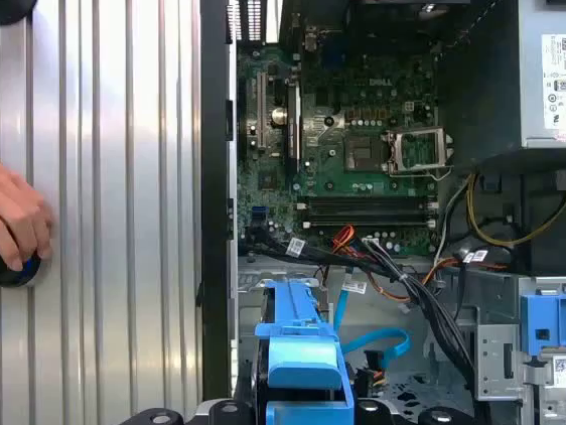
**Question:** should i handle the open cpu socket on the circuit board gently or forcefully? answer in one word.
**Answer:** gently

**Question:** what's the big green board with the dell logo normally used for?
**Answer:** it's a motherboard, which connects a computer's parts so they can work together.

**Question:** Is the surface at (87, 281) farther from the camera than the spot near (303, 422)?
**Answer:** Yes

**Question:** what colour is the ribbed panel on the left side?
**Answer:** the ribbed panel is silver.

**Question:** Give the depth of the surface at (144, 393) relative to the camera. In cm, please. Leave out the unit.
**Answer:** 45.6

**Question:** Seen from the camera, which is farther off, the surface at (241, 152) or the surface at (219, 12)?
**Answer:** surface at (241, 152)

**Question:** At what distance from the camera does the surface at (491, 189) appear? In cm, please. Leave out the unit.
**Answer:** 48.6

